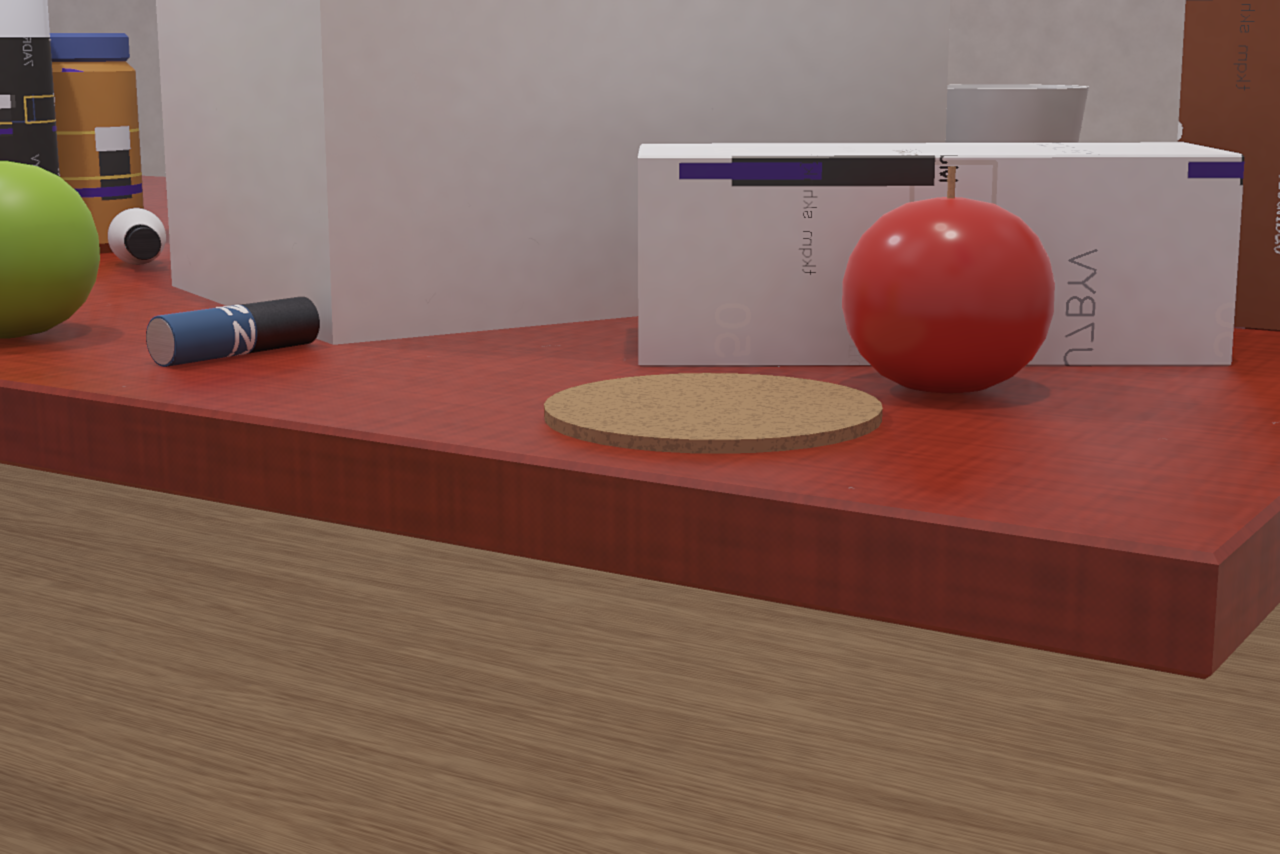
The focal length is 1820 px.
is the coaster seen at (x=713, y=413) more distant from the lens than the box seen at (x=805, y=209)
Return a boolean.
False
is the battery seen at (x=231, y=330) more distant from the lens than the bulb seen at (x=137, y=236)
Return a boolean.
False
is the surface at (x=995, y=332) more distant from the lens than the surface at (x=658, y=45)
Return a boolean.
False
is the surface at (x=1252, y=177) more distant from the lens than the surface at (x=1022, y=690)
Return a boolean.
False
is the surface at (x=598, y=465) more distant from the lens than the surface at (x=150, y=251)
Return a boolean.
False
